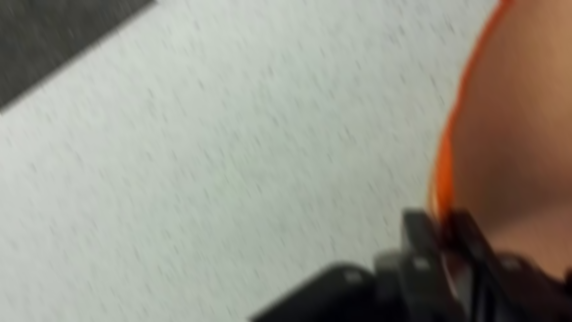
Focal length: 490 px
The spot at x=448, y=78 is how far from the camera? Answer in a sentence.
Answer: Its depth is about 22.2 centimeters.
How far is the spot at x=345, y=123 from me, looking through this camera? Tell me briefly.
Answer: 24.6 centimeters or so.
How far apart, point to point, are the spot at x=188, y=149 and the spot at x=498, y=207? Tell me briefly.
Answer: Looks like 16.9 centimeters.
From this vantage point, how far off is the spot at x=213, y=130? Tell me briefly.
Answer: 27.1 centimeters.
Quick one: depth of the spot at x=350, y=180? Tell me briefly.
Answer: 25.4 centimeters.
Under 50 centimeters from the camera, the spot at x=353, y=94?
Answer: Yes.
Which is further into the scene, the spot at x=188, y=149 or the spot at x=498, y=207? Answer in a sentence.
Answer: The more distant is the spot at x=188, y=149.
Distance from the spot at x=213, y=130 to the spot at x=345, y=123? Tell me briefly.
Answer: Just about 7.4 centimeters.
